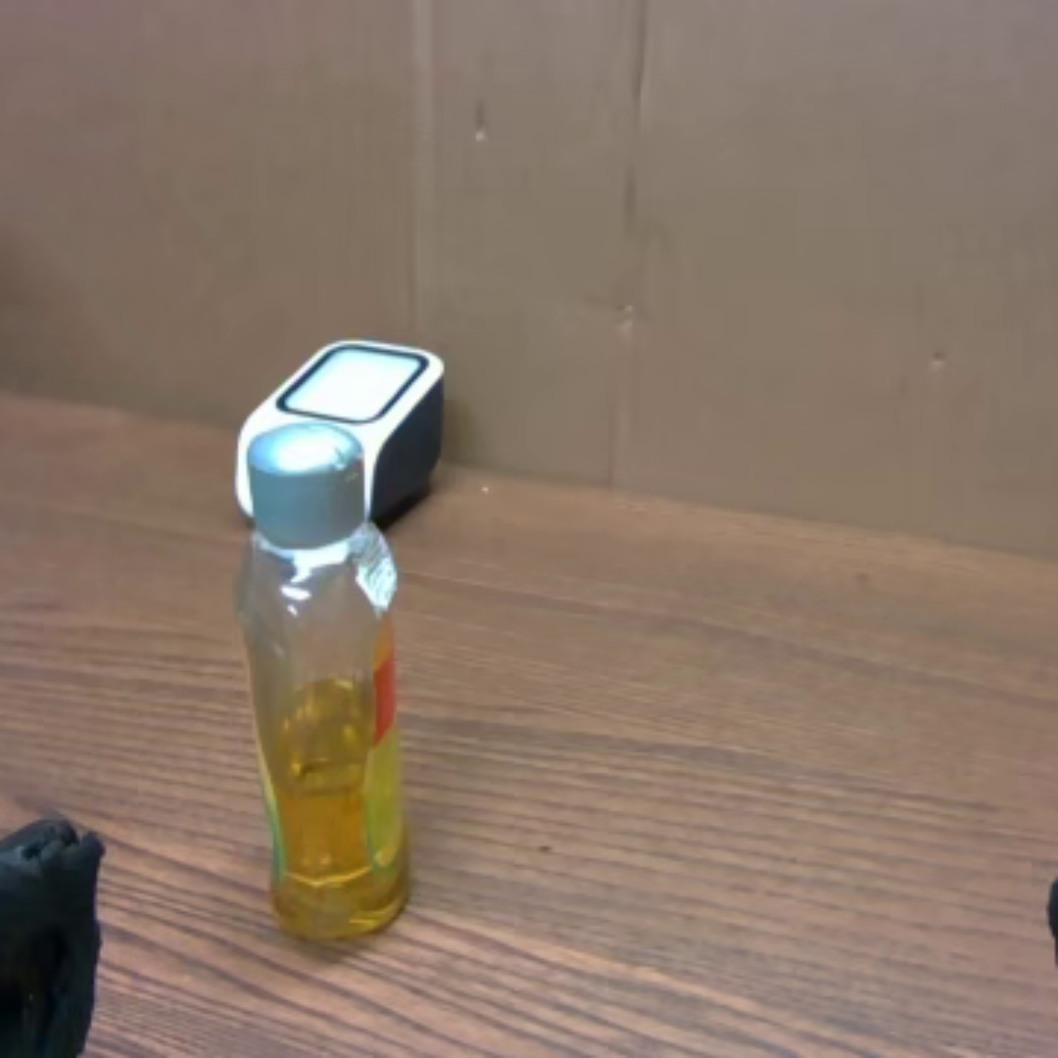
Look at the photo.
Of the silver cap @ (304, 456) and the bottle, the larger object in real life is the bottle.
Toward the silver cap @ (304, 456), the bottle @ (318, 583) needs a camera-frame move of 0.1 cm to the left, 3.4 cm up and 0.9 cm back.
